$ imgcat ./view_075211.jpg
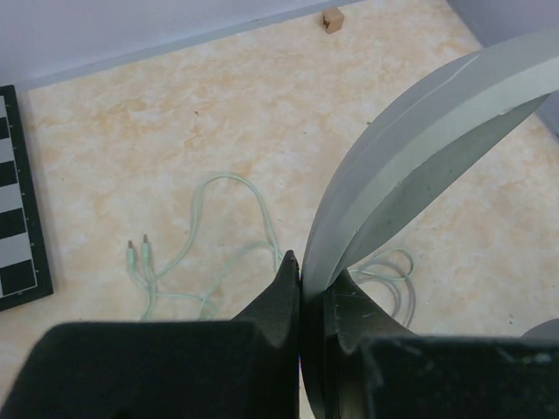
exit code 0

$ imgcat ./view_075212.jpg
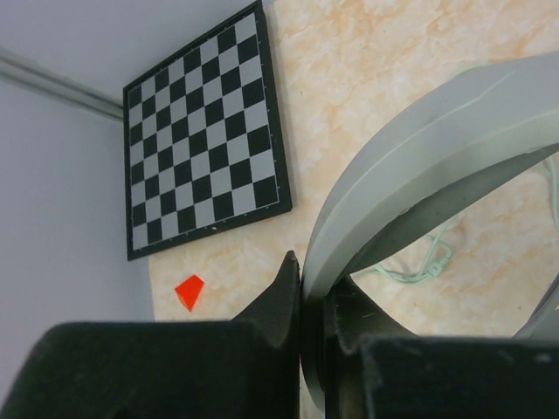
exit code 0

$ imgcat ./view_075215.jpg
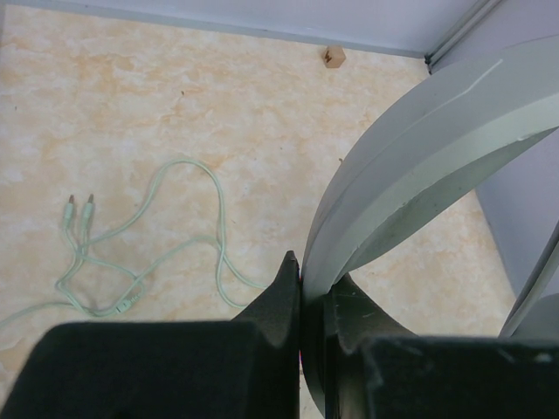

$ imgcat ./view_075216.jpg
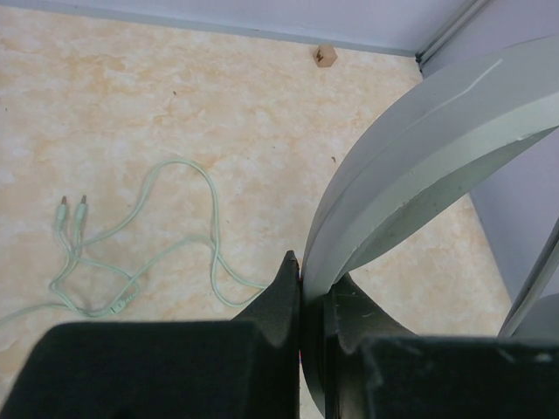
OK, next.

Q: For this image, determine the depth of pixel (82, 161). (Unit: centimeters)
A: Its depth is about 50.9 centimeters.
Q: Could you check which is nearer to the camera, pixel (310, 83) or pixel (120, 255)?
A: Pixel (120, 255), by the look of it.
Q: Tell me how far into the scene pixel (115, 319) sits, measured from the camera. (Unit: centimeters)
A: It's 46.0 centimeters away.
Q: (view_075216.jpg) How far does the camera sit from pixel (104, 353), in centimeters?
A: It's 3.9 centimeters away.
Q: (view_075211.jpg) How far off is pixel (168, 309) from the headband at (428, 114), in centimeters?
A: Around 47.1 centimeters, point to point.
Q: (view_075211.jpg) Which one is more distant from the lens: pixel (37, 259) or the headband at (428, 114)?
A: The more distant is pixel (37, 259).
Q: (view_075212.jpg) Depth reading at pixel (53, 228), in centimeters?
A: Looks like 57.7 centimeters.
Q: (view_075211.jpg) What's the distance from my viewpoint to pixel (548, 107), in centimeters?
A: Around 65.3 centimeters.
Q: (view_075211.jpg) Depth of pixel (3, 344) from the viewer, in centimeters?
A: 47.0 centimeters, roughly.
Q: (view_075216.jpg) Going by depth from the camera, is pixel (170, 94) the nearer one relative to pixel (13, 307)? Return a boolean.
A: false
